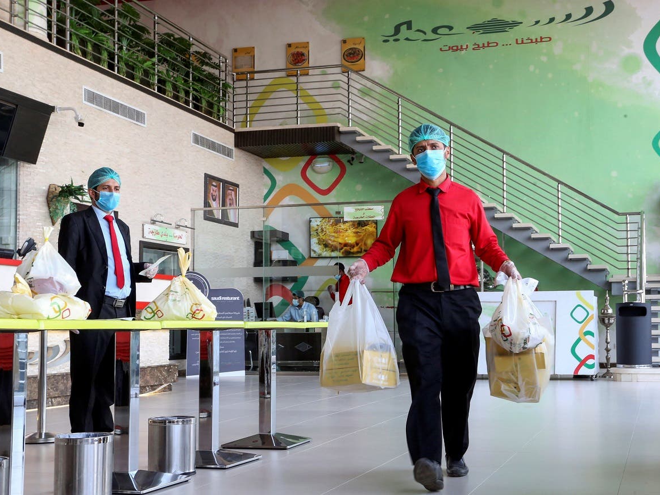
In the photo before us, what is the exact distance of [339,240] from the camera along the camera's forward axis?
1042cm

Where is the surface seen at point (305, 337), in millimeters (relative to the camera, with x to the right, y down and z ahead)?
(-318, 1167, 10428)

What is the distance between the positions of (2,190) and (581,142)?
8.53 metres

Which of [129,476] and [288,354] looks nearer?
[129,476]

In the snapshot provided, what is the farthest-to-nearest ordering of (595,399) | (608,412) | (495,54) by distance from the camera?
1. (495,54)
2. (595,399)
3. (608,412)

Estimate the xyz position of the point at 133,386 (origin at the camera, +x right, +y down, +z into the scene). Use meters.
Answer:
(-0.80, 0.57, 3.28)

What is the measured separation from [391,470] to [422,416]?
55 cm

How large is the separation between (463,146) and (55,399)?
24.9 feet

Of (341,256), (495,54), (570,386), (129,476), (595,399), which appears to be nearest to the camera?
(129,476)

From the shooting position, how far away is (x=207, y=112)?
1262 cm

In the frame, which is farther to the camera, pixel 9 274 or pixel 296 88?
pixel 296 88

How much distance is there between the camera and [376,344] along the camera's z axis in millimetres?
3415

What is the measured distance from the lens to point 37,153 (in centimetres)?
831

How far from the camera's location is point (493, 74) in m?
12.9

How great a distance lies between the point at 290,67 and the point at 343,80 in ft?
3.16

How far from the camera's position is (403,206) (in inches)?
140

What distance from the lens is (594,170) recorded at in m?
12.4

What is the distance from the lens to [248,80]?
1366cm

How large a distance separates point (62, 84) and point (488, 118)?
685 cm

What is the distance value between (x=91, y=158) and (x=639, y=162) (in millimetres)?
8031

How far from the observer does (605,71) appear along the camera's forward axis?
491 inches

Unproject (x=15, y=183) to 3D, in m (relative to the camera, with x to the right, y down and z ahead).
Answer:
(-3.21, -0.66, 8.19)

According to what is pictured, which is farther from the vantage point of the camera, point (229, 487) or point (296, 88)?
point (296, 88)
